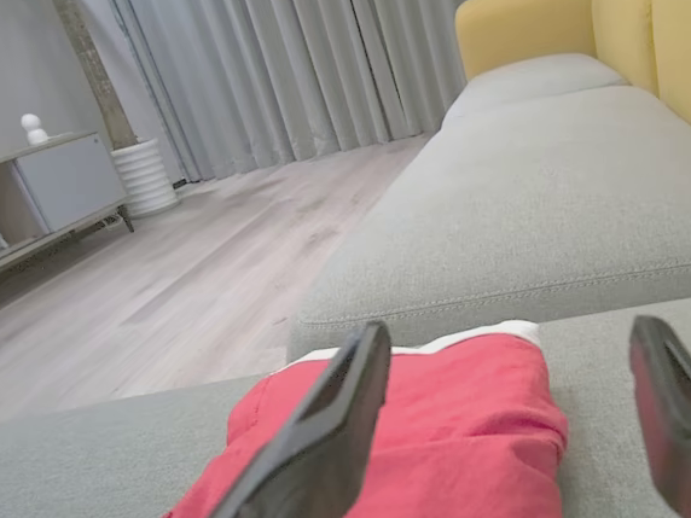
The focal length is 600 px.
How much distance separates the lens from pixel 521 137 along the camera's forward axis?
1004 mm

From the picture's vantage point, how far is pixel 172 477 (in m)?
0.35

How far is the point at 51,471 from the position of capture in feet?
1.37

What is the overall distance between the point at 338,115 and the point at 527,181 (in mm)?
3203

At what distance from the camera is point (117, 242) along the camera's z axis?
309.9 centimetres

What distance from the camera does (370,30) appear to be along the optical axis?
11.809 ft

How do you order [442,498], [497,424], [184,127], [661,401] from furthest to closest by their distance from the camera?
[184,127], [497,424], [442,498], [661,401]

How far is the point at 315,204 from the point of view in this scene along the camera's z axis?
2.66 metres

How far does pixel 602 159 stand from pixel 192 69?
3608 mm

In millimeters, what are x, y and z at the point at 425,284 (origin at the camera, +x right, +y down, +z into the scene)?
(80, 26, 602)

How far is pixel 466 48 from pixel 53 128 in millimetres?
2073

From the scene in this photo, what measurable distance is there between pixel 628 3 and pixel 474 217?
1.26 metres

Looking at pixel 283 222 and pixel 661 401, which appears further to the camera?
pixel 283 222

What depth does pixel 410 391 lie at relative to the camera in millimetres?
270

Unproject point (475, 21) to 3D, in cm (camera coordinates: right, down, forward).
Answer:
(57.5, -106.8, 266.4)

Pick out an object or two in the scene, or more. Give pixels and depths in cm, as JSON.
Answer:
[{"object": "folded garment", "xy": [452, 508], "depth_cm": 19.5}]

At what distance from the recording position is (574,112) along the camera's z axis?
3.692ft

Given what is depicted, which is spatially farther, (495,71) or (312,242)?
(495,71)
